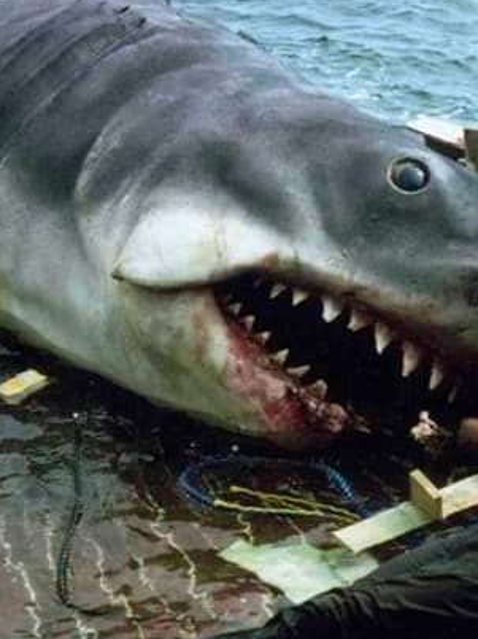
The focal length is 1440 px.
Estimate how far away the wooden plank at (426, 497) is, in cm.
455.5
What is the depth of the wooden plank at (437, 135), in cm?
685.5
